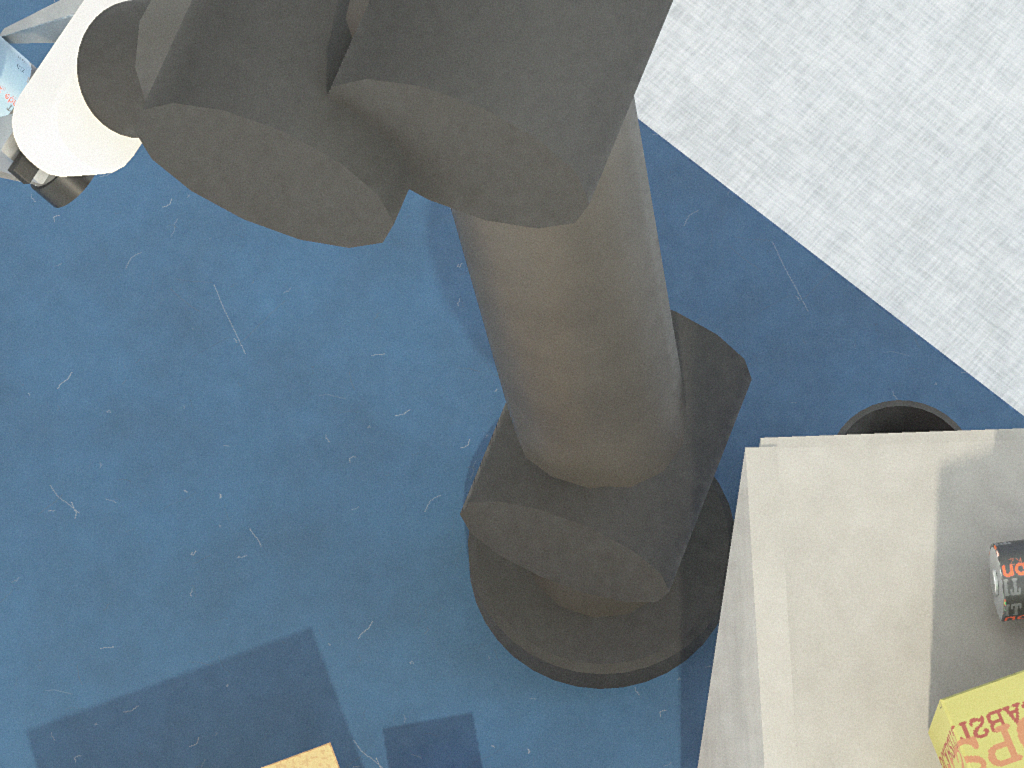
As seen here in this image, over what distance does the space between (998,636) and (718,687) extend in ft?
0.83

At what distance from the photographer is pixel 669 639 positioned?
1874 mm

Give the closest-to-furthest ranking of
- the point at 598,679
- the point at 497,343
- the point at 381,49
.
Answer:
1. the point at 381,49
2. the point at 497,343
3. the point at 598,679

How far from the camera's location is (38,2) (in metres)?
2.04

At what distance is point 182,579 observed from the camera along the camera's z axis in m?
1.92

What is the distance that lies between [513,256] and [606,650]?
1.459 ft

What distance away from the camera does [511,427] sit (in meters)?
1.73

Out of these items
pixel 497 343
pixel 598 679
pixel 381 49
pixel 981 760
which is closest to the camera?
pixel 981 760

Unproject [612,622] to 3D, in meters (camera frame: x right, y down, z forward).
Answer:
(0.050, 0.118, 1.877)

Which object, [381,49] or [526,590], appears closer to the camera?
[381,49]

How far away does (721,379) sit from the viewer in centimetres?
173.5

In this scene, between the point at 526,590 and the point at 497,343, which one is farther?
the point at 526,590

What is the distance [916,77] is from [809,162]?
110 millimetres

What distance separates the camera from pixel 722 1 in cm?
293.6

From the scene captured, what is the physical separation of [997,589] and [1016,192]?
1667 millimetres

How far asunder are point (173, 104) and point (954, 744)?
0.37m

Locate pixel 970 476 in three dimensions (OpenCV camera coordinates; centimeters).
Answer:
(15.4, 3.1, 127.0)

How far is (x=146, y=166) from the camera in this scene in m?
2.00

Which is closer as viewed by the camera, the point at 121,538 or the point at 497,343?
the point at 497,343

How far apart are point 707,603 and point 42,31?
0.48 m

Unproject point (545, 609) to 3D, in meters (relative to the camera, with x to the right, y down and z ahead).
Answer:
(0.017, 0.112, 1.879)

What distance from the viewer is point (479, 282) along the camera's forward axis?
5.002ft

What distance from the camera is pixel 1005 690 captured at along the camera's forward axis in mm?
1201
